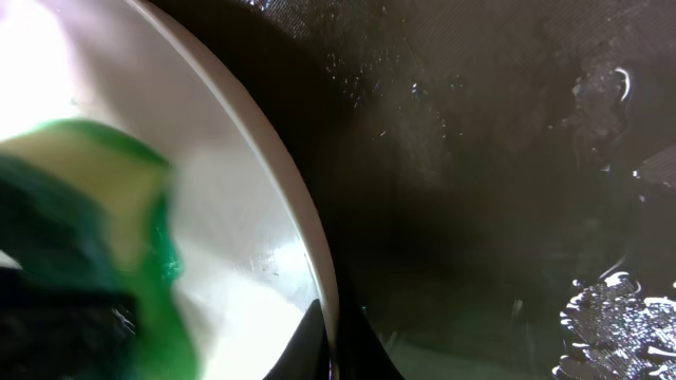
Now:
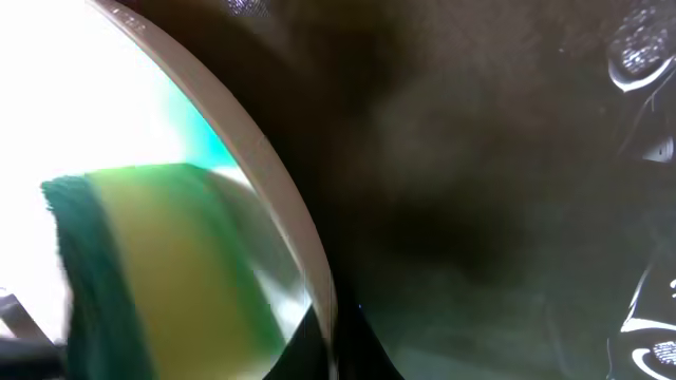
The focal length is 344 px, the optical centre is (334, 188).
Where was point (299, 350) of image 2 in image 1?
on the gripper
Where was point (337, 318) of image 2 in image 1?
on the gripper
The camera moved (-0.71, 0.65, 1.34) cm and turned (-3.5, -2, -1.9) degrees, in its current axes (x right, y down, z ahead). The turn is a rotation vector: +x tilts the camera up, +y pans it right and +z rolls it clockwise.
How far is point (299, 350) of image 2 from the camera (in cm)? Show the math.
Match in image 1: it moves with the camera, so can't triangulate
Depth ~ 6.4 cm
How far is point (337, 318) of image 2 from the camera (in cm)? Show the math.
Match in image 1: it moves with the camera, so can't triangulate
Depth ~ 8.4 cm
